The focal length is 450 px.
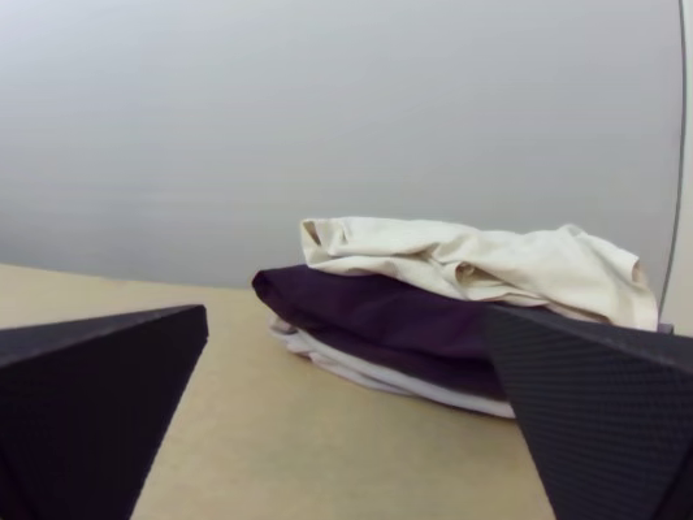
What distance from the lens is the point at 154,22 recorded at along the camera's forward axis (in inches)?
23.60

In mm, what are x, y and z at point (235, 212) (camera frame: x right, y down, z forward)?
(-173, -72, 685)

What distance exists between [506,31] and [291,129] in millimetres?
365

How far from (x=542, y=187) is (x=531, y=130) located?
0.306 ft

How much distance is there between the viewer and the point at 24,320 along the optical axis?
419 millimetres

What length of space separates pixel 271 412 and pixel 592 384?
304 mm

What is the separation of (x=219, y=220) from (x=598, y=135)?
0.633 metres

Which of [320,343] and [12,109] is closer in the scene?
[320,343]

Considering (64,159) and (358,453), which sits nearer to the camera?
(358,453)

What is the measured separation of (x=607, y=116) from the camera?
2.021 feet

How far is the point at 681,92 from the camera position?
59.2 centimetres

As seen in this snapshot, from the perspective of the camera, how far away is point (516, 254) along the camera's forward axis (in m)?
0.334

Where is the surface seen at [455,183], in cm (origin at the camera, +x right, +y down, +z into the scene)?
(16.6, -11.4, 66.0)

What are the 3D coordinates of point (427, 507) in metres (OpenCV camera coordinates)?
(0.048, 0.152, 0.240)

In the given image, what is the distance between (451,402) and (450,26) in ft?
1.747

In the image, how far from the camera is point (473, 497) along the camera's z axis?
0.803ft

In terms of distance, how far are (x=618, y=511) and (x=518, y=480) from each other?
0.236 meters

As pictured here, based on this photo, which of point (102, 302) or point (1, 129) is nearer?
point (102, 302)

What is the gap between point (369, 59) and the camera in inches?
24.05

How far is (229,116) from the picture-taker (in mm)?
643

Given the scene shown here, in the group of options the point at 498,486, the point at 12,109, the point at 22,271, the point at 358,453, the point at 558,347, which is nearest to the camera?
the point at 558,347

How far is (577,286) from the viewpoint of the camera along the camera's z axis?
0.968 ft

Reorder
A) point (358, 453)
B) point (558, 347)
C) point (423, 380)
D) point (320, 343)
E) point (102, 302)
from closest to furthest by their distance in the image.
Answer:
point (558, 347) < point (358, 453) < point (423, 380) < point (320, 343) < point (102, 302)
